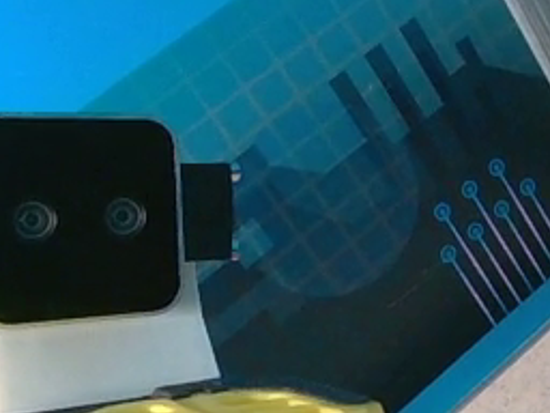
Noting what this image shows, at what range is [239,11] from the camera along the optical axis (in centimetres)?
74.6

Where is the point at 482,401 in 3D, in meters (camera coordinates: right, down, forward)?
(0.189, 0.177, 0.744)

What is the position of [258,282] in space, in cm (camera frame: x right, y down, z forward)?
(-1.4, 7.0, 77.3)

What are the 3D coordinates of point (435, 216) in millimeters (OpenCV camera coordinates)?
(158, 10, 819)

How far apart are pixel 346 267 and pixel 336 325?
0.186ft

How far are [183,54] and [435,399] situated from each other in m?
0.402

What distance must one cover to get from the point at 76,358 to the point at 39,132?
47 millimetres

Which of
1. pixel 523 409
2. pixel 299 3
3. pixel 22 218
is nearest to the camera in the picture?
pixel 22 218

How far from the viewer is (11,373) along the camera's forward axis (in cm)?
17.6

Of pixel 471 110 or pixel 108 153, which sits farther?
pixel 471 110

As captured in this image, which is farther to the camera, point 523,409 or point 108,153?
point 523,409

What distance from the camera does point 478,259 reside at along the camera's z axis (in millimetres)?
840

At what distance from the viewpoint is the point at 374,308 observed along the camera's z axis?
0.810m

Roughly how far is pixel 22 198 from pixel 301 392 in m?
0.068

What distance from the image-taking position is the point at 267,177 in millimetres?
766

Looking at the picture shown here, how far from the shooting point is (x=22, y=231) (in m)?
0.171

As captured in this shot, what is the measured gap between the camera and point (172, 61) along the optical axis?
73.3 cm

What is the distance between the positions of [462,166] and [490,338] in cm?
17.8

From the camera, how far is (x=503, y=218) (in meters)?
0.843

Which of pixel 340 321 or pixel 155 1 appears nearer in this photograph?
pixel 155 1

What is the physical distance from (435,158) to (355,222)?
102 mm

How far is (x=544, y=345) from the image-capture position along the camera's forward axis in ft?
2.492

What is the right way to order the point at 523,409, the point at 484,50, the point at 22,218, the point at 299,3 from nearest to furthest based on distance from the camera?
the point at 22,218, the point at 523,409, the point at 299,3, the point at 484,50
